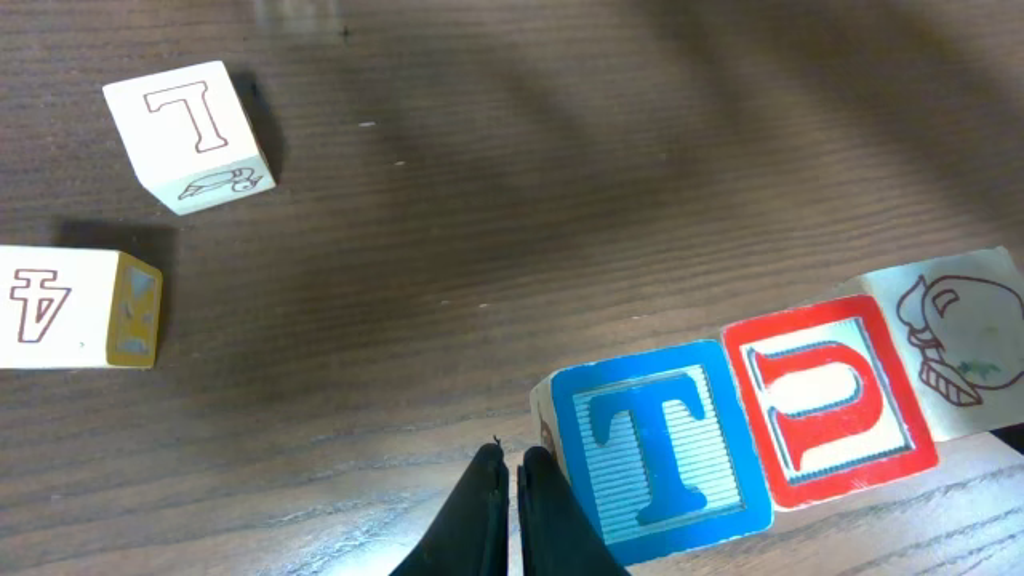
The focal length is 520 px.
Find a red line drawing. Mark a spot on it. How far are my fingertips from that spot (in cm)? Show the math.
Where the fingertips would meet: pixel (510, 472), depth ≈ 9.5 cm
Red line drawing: pixel (960, 343), depth ≈ 8.9 cm
Forward = object depth - fingertip depth = 8.9 - 9.5 = -0.6 cm
Right of the fingertips ≈ 7.8 cm
Down from the fingertips ≈ -2.4 cm
Distance = √(forward² + right² + down²) = √((-0.6)² + 7.8² + (-2.4)²) = 8.2 cm
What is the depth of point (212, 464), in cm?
15.3
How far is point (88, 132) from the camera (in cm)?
15.7
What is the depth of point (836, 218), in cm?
23.3
